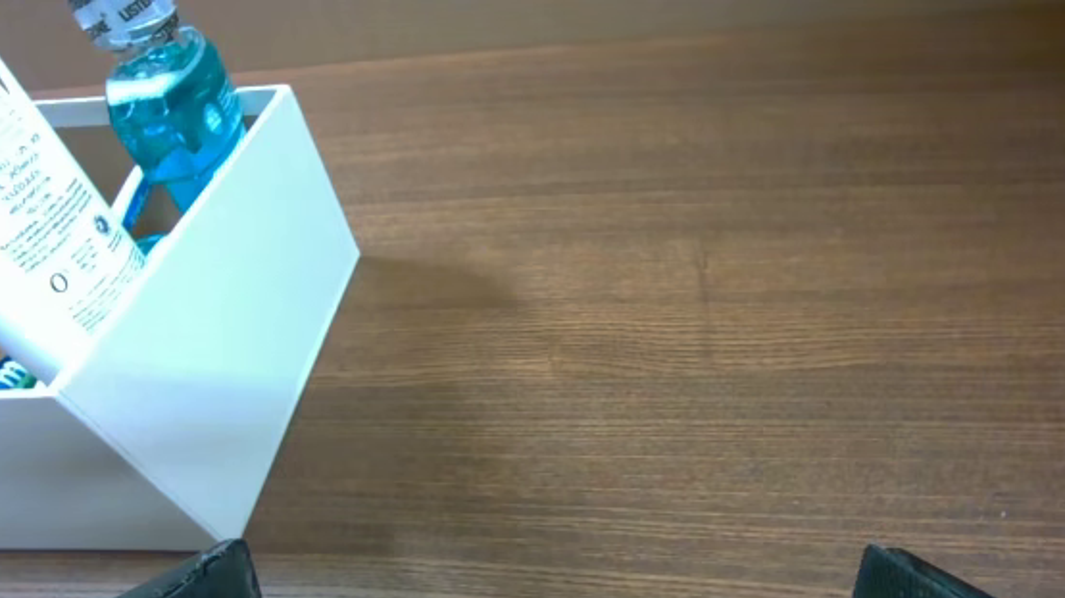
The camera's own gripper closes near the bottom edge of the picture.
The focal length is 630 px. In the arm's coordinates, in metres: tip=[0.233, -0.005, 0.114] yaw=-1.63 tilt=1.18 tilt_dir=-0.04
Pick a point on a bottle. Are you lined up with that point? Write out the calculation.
Bottle: pixel (175, 106)
Where the gripper would land if lowered straight down: below the picture
Gap right in the picture ≈ -0.148 m
Gap up in the picture ≈ 0.180 m
Picture right, in the arm's axes = (cos(yaw), sin(yaw)) = (cos(-1.63), sin(-1.63)) = (-0.059, -0.998)
Picture up, in the arm's axes = (-sin(yaw), cos(yaw)) = (0.998, -0.059)
Move = gap right × picture right + gap up × picture up = -0.148 × (-0.059, -0.998) + 0.180 × (0.998, -0.059) = (0.188, 0.137) m
Goal = tip + move = (0.233, -0.005) + (0.188, 0.137) = (0.421, 0.132) m
Length of the move = √(0.188² + 0.137²) = 0.233 m
Lined up (within 0.02 m)? 0.233 ≥ 0.02, so no
